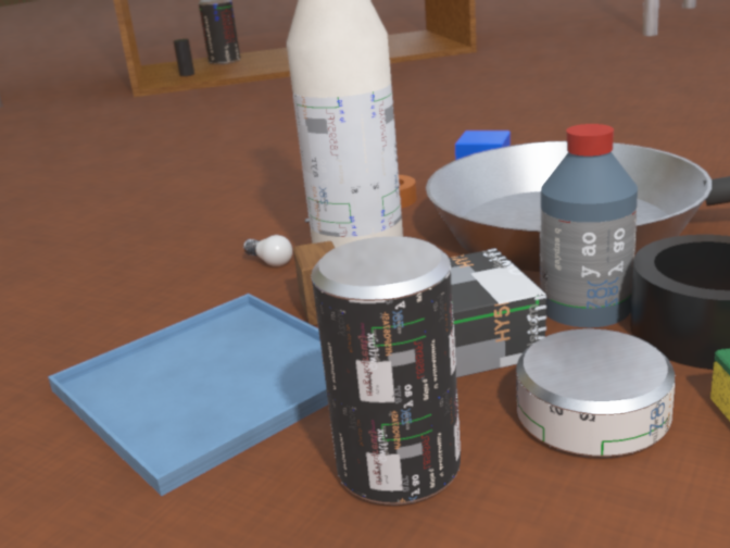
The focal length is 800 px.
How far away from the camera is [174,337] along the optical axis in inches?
22.92

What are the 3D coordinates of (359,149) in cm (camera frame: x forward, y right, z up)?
(60.1, -0.4, 9.3)

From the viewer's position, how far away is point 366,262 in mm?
376

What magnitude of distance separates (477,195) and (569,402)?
1.278ft

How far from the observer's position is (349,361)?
36.8cm

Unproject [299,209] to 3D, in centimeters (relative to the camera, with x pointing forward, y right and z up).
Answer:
(81.9, -6.7, 6.6)

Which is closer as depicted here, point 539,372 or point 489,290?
point 539,372

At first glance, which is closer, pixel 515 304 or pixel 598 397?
pixel 598 397

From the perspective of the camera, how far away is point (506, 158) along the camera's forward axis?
2.604ft

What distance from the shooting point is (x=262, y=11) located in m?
2.580

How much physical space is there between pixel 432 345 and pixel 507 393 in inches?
5.25

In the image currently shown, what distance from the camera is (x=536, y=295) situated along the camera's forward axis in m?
0.494

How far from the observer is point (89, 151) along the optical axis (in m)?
1.113

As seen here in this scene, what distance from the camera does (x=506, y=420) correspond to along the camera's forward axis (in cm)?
45.8

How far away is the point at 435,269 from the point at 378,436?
0.085 m

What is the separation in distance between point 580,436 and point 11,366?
1.297 ft
